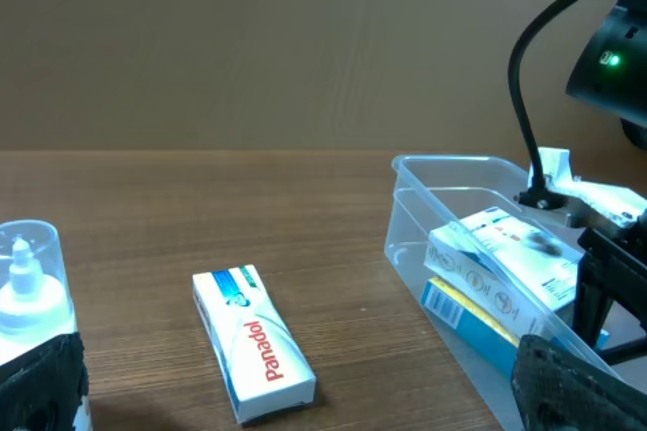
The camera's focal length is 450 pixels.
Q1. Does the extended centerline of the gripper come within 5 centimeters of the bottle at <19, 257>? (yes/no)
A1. No

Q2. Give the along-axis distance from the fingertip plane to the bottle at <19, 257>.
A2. 82 millimeters

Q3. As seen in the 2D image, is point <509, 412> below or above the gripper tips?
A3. Below

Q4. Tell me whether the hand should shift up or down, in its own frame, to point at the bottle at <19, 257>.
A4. Down

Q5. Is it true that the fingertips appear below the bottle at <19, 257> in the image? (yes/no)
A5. Yes

